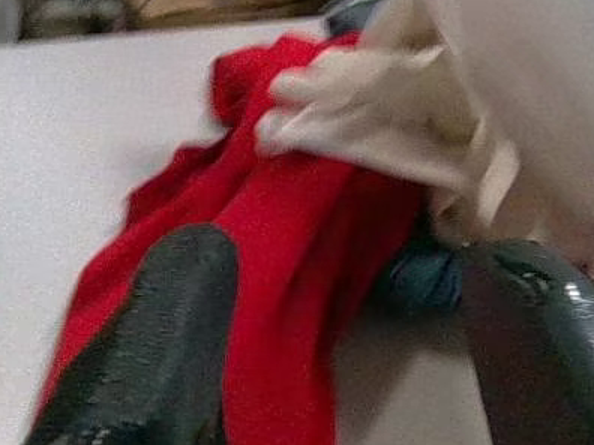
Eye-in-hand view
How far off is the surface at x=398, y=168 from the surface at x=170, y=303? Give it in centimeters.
19.4
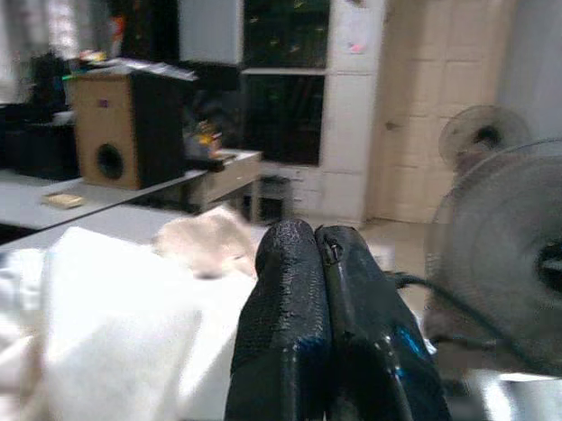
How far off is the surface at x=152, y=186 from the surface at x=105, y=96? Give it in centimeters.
25.3
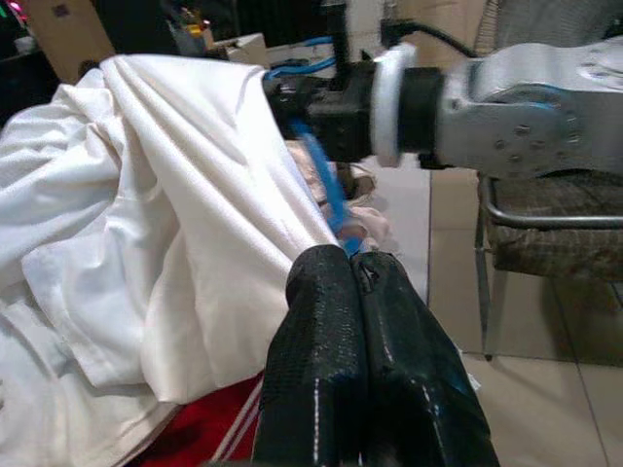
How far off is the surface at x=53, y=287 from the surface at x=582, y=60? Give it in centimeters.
28.4
